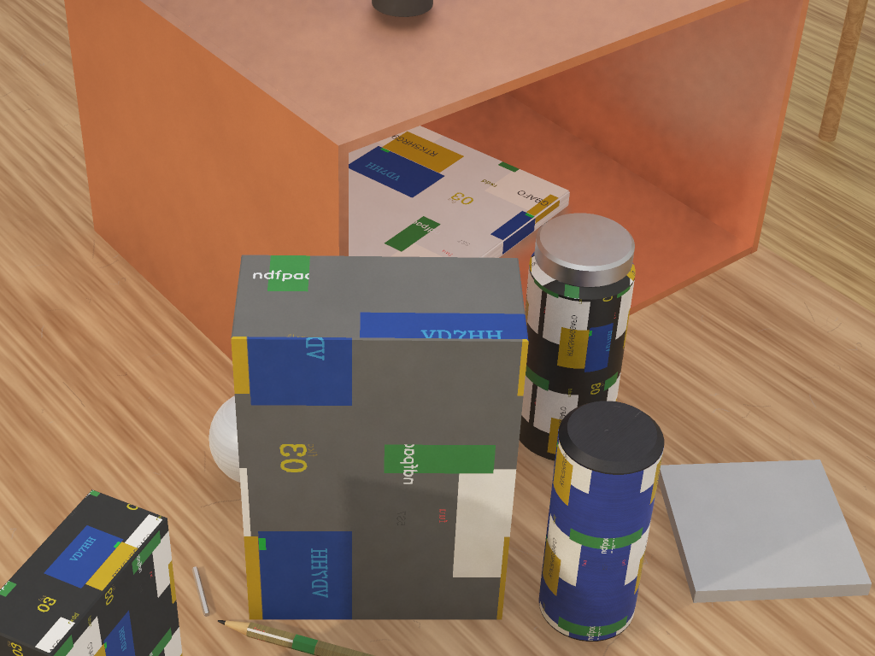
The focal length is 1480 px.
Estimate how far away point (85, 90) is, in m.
1.01
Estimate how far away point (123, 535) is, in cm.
62.0
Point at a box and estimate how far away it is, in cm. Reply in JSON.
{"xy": [378, 433], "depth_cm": 72.5}
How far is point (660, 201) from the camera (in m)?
1.14
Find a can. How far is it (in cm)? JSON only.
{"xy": [599, 518], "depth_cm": 74.2}
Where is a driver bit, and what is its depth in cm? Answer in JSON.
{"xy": [201, 591], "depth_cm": 82.0}
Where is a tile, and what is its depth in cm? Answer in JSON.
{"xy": [760, 531], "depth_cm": 86.2}
